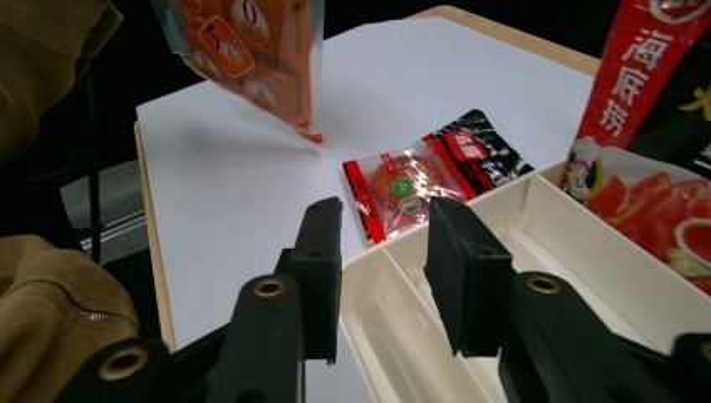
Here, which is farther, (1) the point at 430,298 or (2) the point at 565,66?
(2) the point at 565,66

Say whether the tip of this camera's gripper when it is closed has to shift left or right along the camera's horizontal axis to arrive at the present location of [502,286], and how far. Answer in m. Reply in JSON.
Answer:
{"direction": "right", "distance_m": 0.020}

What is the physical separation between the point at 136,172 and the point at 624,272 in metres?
1.807

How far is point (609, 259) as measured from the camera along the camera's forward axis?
22.2cm

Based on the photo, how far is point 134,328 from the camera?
0.993 feet

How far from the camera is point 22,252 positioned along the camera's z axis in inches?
13.31

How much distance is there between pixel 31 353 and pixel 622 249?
0.385m

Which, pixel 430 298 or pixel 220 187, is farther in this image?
pixel 220 187

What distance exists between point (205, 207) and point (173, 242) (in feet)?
0.152

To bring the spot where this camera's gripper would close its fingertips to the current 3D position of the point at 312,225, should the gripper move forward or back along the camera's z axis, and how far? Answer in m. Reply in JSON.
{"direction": "back", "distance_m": 0.025}

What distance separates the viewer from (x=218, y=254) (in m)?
0.318

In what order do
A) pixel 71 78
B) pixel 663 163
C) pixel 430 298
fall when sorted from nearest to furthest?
pixel 663 163 → pixel 430 298 → pixel 71 78

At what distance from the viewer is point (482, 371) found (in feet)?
0.722

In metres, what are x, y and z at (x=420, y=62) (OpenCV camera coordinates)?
(0.091, -0.194, 0.510)

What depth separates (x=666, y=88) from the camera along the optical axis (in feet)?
0.597

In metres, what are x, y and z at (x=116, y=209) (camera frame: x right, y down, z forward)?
(-0.951, 0.031, 1.445)

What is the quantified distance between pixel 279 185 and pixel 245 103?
7.32 inches

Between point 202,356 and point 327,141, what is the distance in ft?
1.185

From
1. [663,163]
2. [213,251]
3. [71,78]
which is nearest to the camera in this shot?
[663,163]

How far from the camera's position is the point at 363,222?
0.309 meters

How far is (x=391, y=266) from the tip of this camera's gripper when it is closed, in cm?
11.8

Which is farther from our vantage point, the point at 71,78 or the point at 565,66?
the point at 565,66

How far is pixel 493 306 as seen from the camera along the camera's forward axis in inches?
2.86

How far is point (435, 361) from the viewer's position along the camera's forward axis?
0.729ft

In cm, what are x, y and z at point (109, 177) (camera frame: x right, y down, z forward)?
(-109.1, -10.7, 161.0)

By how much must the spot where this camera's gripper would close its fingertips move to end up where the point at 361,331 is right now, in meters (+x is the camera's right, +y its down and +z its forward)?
(-0.005, 0.080, 0.131)
